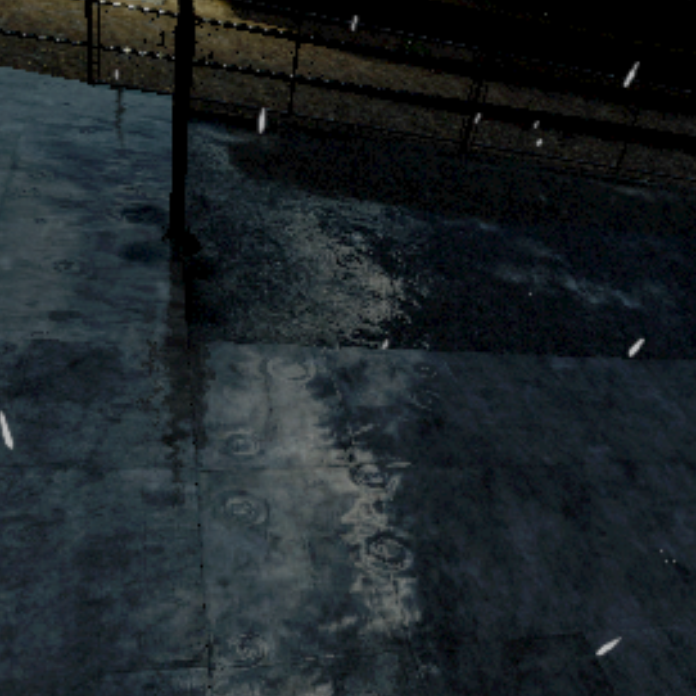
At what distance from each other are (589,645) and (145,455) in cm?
242

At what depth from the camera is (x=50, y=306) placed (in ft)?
17.8

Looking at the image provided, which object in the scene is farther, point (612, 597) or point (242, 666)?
point (612, 597)

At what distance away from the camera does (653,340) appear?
744 cm

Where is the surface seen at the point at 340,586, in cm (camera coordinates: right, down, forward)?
(-3, 112, 373)

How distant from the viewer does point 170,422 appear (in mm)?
4607

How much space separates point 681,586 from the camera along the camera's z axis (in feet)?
13.3

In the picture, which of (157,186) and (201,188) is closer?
(157,186)

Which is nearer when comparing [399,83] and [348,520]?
[348,520]

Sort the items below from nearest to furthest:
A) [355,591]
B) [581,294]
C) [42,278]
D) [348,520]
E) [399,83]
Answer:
[355,591], [348,520], [42,278], [581,294], [399,83]

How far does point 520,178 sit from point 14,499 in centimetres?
743

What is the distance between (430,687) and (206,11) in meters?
12.3

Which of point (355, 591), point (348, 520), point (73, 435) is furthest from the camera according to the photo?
point (73, 435)

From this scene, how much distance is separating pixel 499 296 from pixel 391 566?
13.5ft

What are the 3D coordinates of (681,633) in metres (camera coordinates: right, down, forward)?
(1.66, 1.41, 3.77)

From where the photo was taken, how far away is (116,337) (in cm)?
524

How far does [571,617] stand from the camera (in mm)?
3761

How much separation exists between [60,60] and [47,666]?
7.75 metres

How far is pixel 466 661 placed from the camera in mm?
3446

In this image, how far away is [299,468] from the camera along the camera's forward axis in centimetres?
442

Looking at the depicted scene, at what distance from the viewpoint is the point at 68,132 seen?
7956 millimetres

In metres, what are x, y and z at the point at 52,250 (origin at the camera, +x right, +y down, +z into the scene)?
(-1.99, -0.62, 6.04)

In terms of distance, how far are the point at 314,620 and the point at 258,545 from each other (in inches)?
20.1
